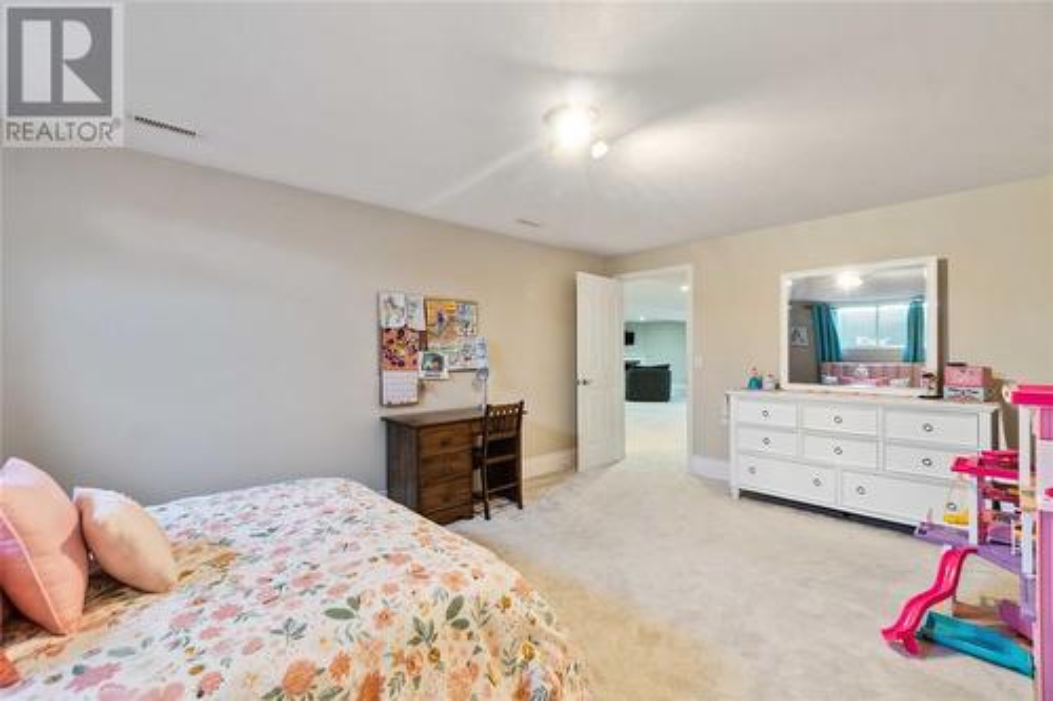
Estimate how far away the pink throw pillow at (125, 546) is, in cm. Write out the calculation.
Edge pixels: (76, 487), (169, 590)
Real size ≈ 39.4 cm
Apparent size = √((169 − 76)² + (590 − 487)²) = 139 px
Focal length ≈ 450 px
Depth = focal length × real size ÷ apparent size = 450 × 39.4 ÷ 139 = 127.6 cm
